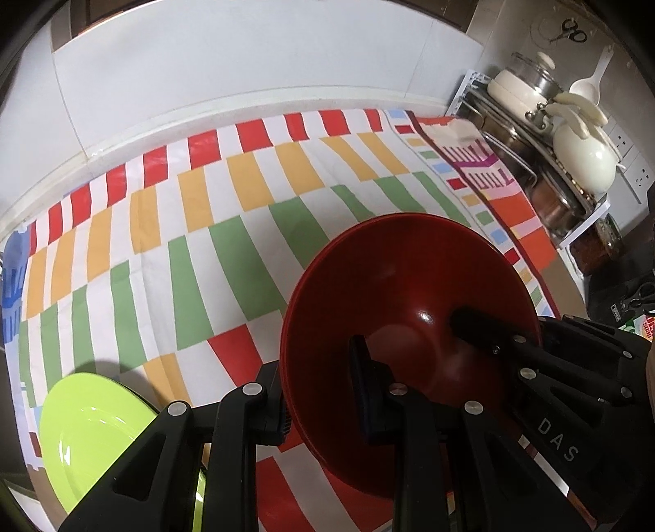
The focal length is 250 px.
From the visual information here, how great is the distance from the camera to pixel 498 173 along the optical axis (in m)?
0.411

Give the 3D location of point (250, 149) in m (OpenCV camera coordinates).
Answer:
(-0.104, -0.179, 0.307)

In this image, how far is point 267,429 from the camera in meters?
0.064

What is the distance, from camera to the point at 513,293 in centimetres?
9.9

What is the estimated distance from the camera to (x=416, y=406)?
65mm

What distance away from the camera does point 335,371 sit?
11.6 centimetres

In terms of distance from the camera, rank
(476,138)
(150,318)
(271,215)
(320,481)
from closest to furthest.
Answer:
(320,481)
(150,318)
(271,215)
(476,138)

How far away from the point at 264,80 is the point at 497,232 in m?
0.421

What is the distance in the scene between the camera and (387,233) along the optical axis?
11.3cm

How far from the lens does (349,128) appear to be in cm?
36.2

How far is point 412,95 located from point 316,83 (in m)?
0.223

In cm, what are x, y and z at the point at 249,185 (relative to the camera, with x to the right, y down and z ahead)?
(-9.0, -10.9, 27.6)

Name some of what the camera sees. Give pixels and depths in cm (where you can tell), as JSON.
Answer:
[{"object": "striped cloth", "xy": [245, 229], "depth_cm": 24.7}, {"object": "red bowl", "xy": [409, 294], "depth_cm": 13.7}, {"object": "green plate", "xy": [94, 433]}]

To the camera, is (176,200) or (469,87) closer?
(176,200)

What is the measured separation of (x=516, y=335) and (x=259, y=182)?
11.41 inches

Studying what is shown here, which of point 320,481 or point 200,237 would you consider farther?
point 200,237

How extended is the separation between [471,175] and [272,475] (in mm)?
520

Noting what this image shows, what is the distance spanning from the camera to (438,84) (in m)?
0.385
